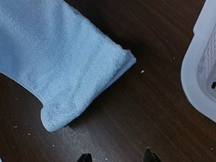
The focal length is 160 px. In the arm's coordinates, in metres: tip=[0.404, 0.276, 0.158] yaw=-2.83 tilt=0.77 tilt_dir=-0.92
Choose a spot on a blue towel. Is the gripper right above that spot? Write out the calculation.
Blue towel: at (42, 52)
Where the gripper would land: (148, 138)
Error right in the picture: about -0.148 m
Error up in the picture: about 0.132 m
Picture right, in the arm's axes = (cos(yaw), sin(yaw)) = (cos(-2.83), sin(-2.83)) = (-0.952, -0.307)
Picture up, in the arm's axes = (-sin(yaw), cos(yaw)) = (0.307, -0.952)
Move = error right * picture right + error up * picture up = -0.148 * (-0.952, -0.307) + 0.132 * (0.307, -0.952) = (0.181, -0.080) m
Target = tip + move = (0.404, 0.276) + (0.181, -0.080) = (0.585, 0.196) m
Length of the move = sqrt(0.181^2 + (-0.080)^2) = 0.198 m
Lined up (within 0.02 m)? 0.198 >= 0.02, so no
